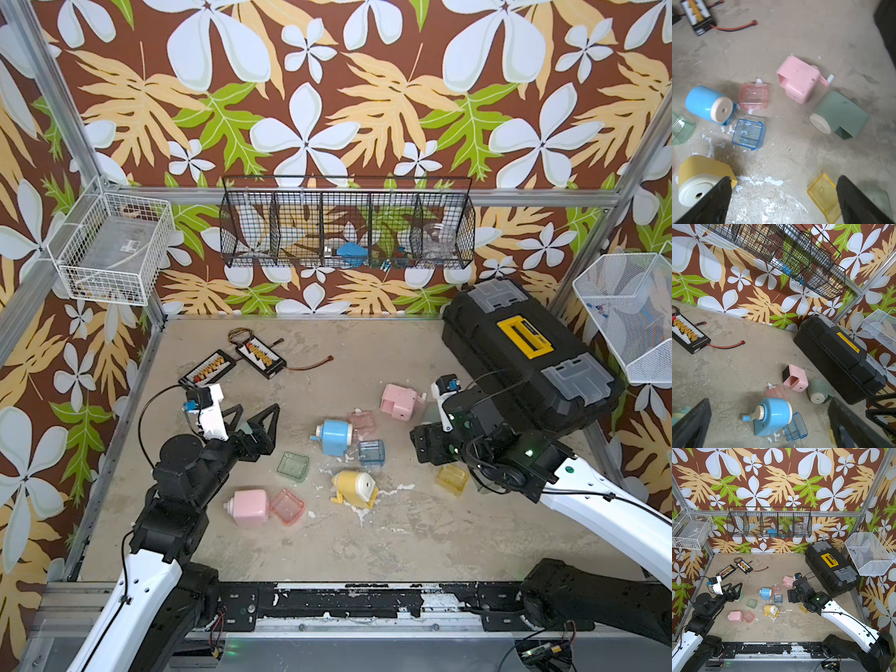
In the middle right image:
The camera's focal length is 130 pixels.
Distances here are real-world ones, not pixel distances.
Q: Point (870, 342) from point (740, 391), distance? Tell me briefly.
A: From point (870, 342) to point (740, 391) it is 764 millimetres.
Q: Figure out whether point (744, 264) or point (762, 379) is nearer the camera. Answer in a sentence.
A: The nearer to the camera, of point (762, 379) and point (744, 264), is point (762, 379).
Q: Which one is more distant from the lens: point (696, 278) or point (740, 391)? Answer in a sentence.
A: Checking point (696, 278) against point (740, 391), the farther from the camera turns out to be point (696, 278).
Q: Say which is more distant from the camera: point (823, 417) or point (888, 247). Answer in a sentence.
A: Depth comparison of point (823, 417) and point (888, 247): the farther is point (888, 247).
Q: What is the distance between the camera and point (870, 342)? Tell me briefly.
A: The distance between the lens and point (870, 342) is 780 millimetres.
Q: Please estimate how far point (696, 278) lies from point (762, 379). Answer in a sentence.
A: Measured point to point, point (696, 278) and point (762, 379) are 430 millimetres apart.
